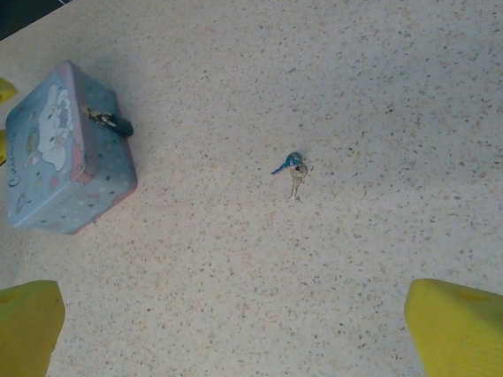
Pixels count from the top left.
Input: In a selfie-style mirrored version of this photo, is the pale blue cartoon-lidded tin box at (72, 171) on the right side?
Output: yes
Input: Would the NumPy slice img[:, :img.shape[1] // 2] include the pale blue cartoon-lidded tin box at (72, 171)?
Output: yes
